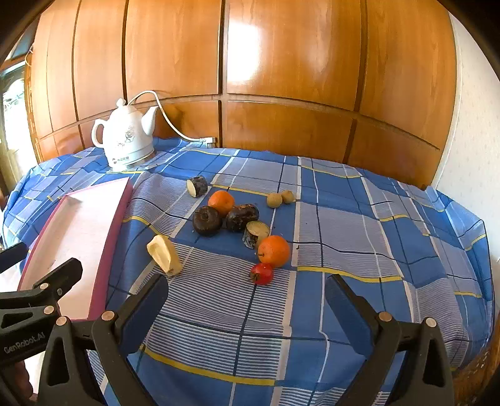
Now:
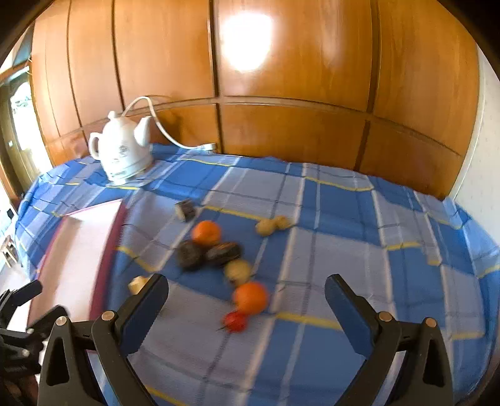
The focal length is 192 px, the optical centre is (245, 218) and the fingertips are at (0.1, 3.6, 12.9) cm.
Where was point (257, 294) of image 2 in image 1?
[281, 244]
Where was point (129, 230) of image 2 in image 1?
[139, 203]
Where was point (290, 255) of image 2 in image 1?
[299, 223]
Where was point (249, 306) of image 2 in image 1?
[275, 256]
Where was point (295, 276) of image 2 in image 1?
[306, 238]
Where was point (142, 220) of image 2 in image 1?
[152, 195]
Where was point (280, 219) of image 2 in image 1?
[286, 193]
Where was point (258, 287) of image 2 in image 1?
[282, 238]
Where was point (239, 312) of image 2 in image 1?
[266, 262]
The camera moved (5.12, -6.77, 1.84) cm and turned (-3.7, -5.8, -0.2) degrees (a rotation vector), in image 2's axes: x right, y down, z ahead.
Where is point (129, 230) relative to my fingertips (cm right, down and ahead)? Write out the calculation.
Same point in image 1: (139, 203)
Lens distortion: too large to triangulate
Depth by eye: about 28.5 cm
Right of the camera: about -19.9 cm
Down from the camera: about 2.2 cm
Offset = (right, down, depth) - fingertips = (-19.9, 2.2, 28.5) - (0.1, 3.6, 12.9) = (-20.0, -1.4, 15.6) cm
Between the fingers? no
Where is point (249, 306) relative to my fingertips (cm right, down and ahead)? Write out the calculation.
Same point in image 1: (275, 256)
Lens distortion: too large to triangulate
Depth by eye: about 19.5 cm
Right of the camera: about 0.4 cm
Down from the camera: about 9.7 cm
Offset = (right, down, depth) - fingertips = (0.4, 9.7, 19.5) - (0.1, 3.6, 12.9) = (0.3, 6.1, 6.6) cm
Between the fingers? no
